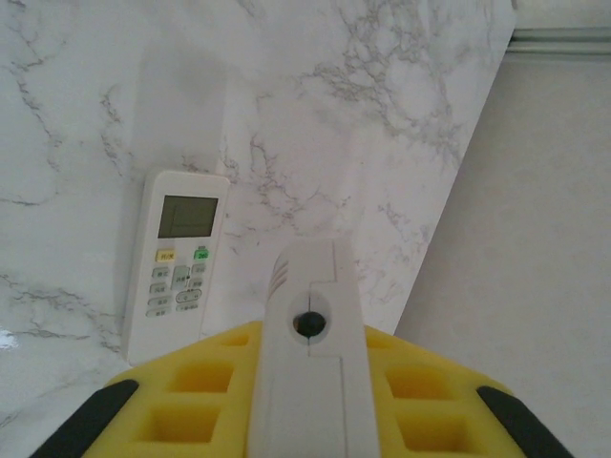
In this picture, how far from the camera is pixel x=460, y=389? (Unit: mm) Roughly is fine.
about 62 mm
Tell me how far into the scene pixel x=217, y=207 sits, measured from the camera. (Unit: mm) Roughly is fine.
about 245 mm
What's the depth to pixel x=483, y=296? (Unit: mm) Roughly is fine.
about 600 mm
distance camera pixel x=351, y=233
(Unit: mm) Roughly is fine.
about 410 mm
Between pixel x=423, y=307 and pixel x=610, y=200, what's closest to the camera?
pixel x=610, y=200
Need depth of pixel x=109, y=148 from the camera. (Unit: mm) Roughly is fine.
about 200 mm
